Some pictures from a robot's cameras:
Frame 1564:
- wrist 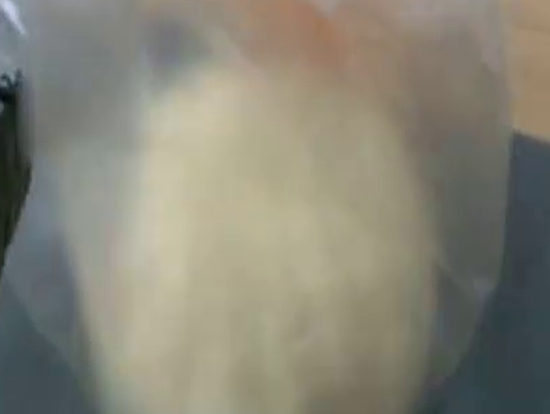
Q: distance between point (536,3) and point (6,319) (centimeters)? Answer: About 18.3 centimeters.
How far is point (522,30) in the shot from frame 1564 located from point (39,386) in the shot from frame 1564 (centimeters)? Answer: About 16.7 centimeters.
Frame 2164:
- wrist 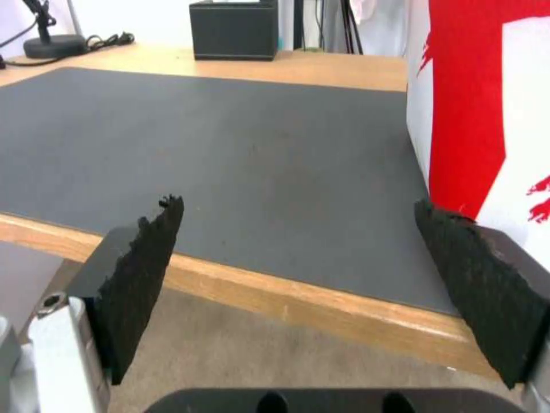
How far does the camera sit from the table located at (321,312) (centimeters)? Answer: About 20.0 centimeters.
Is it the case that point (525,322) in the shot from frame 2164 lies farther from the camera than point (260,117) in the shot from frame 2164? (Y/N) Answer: N.
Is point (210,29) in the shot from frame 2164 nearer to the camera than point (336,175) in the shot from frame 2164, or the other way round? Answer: Point (336,175) in the shot from frame 2164.
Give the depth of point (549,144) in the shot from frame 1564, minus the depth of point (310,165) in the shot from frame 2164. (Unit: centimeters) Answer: -14.2 centimeters.
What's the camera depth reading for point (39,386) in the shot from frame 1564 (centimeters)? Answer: About 15.7 centimeters.
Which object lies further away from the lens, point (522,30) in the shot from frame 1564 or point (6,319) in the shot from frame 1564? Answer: Point (522,30) in the shot from frame 1564.
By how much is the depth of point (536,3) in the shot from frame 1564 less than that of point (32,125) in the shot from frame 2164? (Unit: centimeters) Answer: 20.0 centimeters.
